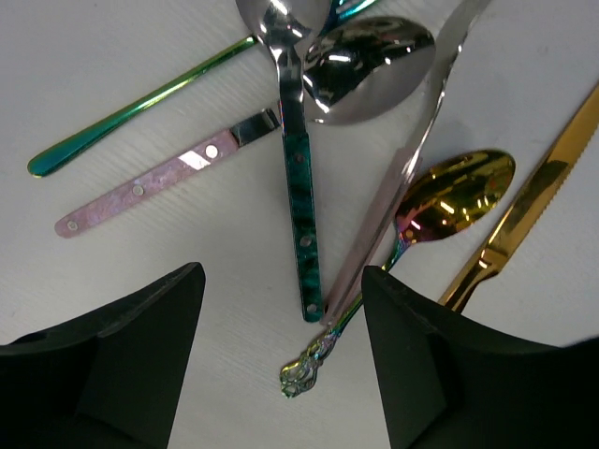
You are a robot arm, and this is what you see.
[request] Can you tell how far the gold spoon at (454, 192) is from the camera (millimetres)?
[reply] About 170mm
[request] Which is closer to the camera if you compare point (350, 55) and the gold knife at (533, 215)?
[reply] Point (350, 55)
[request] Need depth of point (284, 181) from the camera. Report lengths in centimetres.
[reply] About 19.6cm
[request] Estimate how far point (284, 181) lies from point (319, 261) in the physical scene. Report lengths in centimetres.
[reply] About 5.2cm
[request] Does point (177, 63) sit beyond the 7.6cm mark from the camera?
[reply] Yes
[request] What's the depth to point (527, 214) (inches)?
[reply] About 7.9in
